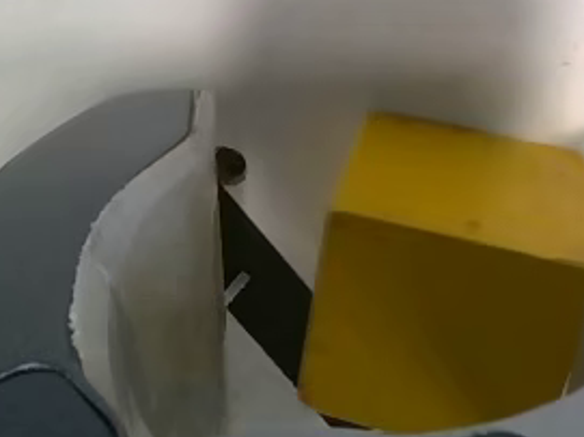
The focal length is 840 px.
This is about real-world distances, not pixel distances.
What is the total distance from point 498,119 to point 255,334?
0.07m

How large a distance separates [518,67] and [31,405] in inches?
4.38

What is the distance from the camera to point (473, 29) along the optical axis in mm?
151

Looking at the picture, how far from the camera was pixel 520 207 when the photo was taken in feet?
0.43

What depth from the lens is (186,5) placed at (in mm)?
161

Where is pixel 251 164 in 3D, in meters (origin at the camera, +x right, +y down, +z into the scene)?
(-0.009, -0.011, 0.174)

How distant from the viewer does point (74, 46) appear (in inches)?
6.70

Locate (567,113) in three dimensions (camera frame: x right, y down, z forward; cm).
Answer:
(4.9, -1.9, 15.5)

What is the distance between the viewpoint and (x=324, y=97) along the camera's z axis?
164 millimetres

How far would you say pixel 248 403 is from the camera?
0.21 m

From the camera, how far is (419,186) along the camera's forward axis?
13.3 centimetres

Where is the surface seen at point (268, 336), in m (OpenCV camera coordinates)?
(-0.006, 0.027, 0.195)

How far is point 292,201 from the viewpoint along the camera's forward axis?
0.579 ft

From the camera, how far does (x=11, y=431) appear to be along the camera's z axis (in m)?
0.07
